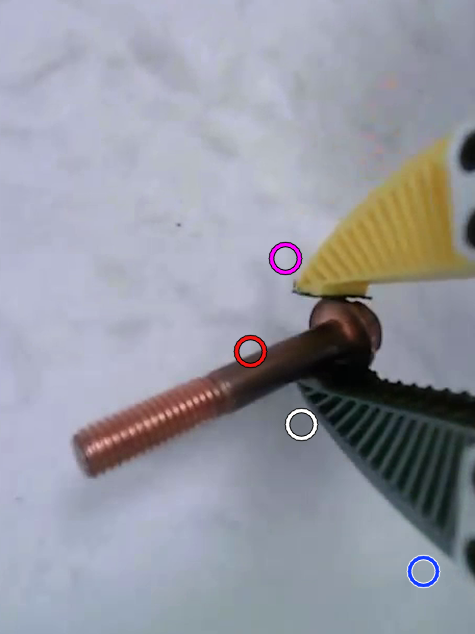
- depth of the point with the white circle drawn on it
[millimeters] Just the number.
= 152
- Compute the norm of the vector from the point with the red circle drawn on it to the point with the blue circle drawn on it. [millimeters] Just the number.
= 113
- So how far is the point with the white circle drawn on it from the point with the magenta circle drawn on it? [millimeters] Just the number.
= 53
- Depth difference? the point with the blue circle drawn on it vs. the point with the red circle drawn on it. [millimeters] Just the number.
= 35
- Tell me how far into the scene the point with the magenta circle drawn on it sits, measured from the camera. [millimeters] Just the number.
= 148
